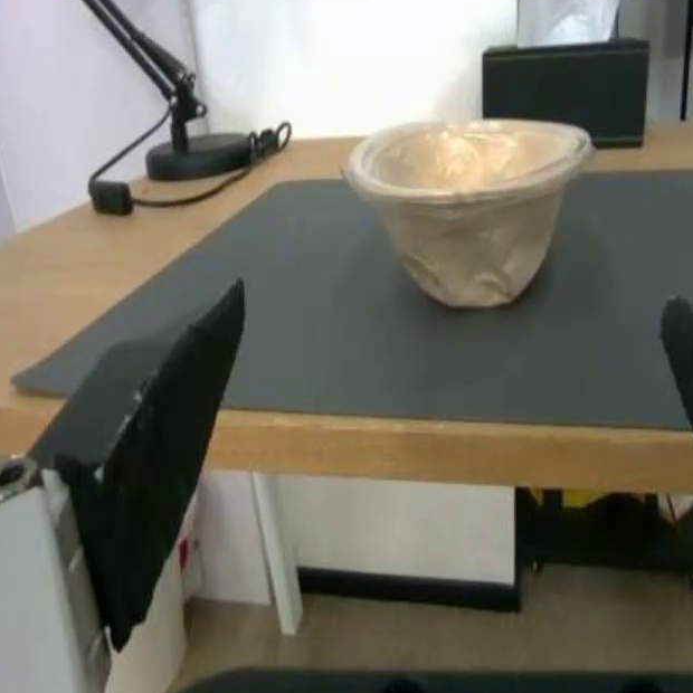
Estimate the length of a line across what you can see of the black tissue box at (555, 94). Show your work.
Actual size ≈ 19.4 cm
Opposite edges: (482, 96), (646, 92)
Apparent size = √((646 - 482)² + (96 - 92)²) = 164 px
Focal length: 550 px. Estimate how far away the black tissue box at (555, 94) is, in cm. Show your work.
Distance from the camera = focal length · actual size / apparent size = 550 · 19.4 / 164 = 65.1 cm
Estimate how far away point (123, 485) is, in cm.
8.0
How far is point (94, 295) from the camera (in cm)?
41.2
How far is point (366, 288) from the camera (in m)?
0.383
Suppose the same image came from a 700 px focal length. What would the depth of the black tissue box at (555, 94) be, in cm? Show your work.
Distance from the camera = focal length · actual size / apparent size = 700 · 19.4 / 164 = 82.8 cm
